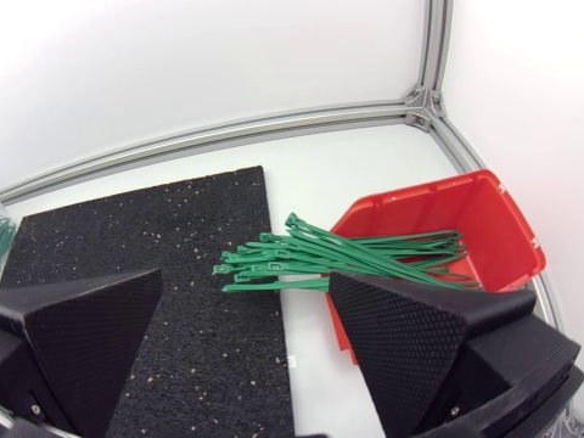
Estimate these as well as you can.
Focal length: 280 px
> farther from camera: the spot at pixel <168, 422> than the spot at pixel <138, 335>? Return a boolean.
true
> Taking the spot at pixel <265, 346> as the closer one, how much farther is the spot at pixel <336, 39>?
0.125 m
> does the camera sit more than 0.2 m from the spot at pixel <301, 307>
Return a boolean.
true
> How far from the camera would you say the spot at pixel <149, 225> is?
0.399 m
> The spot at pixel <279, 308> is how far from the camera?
0.318 m
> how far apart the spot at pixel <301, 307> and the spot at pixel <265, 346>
0.066 m
